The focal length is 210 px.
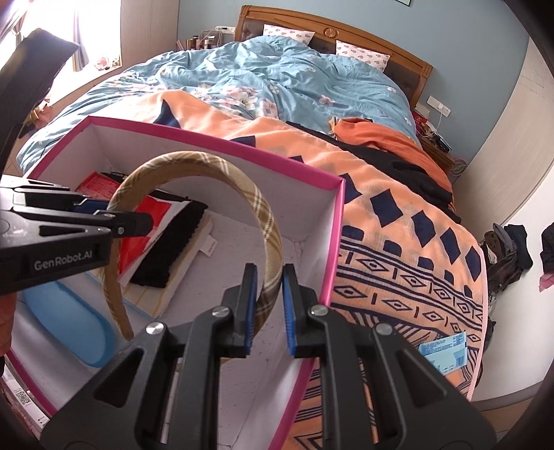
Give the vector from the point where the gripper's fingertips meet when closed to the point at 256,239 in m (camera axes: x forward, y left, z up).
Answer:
(0.098, 0.014, 0.014)

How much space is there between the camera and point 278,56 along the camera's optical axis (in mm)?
1082

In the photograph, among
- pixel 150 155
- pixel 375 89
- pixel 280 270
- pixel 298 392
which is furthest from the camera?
pixel 375 89

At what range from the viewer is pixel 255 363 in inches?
6.18

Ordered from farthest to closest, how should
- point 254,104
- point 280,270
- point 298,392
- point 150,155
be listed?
point 254,104, point 150,155, point 280,270, point 298,392

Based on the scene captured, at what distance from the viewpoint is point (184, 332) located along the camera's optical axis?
69 millimetres

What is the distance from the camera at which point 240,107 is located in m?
0.573

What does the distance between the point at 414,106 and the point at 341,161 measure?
5.531ft

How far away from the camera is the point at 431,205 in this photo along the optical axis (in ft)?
1.061

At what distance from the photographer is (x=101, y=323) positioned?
0.410 ft

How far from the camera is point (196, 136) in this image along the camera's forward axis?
15.6 cm

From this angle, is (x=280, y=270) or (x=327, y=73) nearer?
(x=280, y=270)

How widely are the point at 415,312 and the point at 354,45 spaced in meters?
1.809

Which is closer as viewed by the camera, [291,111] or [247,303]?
[247,303]

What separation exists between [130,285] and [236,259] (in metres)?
0.110

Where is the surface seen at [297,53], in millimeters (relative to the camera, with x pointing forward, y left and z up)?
(1129, -196, 1118)

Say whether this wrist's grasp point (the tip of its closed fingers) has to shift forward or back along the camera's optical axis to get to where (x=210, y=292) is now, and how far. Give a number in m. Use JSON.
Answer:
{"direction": "forward", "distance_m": 0.058}

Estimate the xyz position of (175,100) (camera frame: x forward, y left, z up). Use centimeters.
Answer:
(37.6, 19.9, 25.0)

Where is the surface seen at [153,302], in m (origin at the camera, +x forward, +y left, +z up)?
(0.154, 0.098, -0.073)

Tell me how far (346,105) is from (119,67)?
2255 millimetres

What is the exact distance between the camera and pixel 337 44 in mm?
1201

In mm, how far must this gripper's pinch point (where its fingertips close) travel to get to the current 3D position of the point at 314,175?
76

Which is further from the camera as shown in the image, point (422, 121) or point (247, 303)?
point (422, 121)

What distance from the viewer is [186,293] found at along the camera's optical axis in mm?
182

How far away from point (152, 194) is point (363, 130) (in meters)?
0.612

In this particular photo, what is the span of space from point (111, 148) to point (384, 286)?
365 mm

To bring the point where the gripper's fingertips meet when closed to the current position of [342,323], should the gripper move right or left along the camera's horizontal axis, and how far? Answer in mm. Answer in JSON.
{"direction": "right", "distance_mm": 27}
